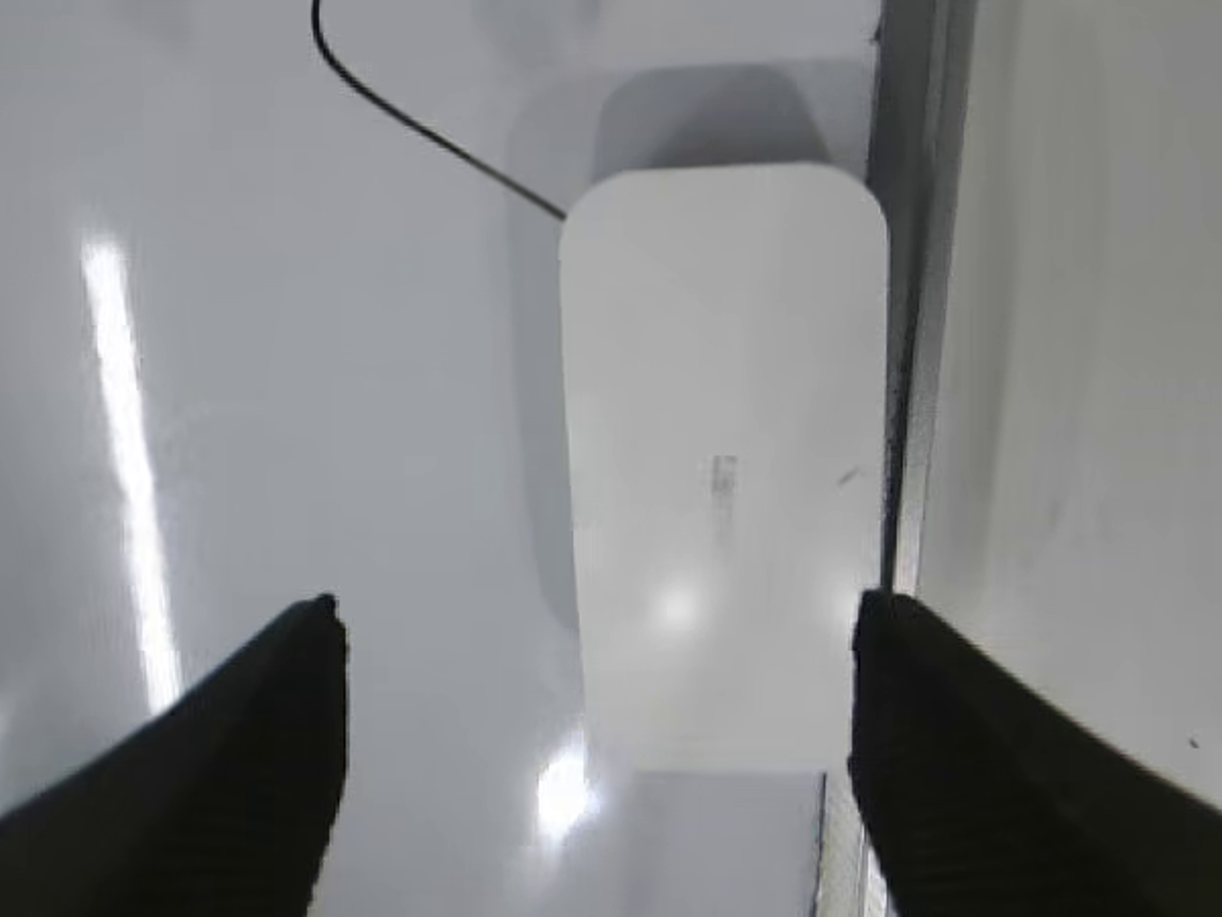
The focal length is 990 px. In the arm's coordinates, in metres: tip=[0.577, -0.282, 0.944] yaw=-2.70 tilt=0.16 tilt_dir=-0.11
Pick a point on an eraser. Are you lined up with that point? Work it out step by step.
Eraser: pixel (722, 458)
Going straight down, the gripper lands at: (643, 440)
Error right in the picture: about 0.016 m
Error up in the picture: about -0.003 m
Picture right, in the arm's axes = (cos(yaw), sin(yaw)) = (cos(-2.70), sin(-2.70)) = (-0.904, -0.427)
Picture up, in the arm's axes = (-sin(yaw), cos(yaw)) = (0.427, -0.904)
Move = error right * picture right + error up * picture up = 0.016 * (-0.904, -0.427) + (-0.003) * (0.427, -0.904) = (-0.016, -0.004) m
Target = tip + move = (0.577, -0.282) + (-0.016, -0.004) = (0.561, -0.286) m
Length of the move = sqrt((-0.016)^2 + (-0.004)^2) = 0.016 m
Lined up (within 0.02 m)? 0.016 < 0.02, so yes
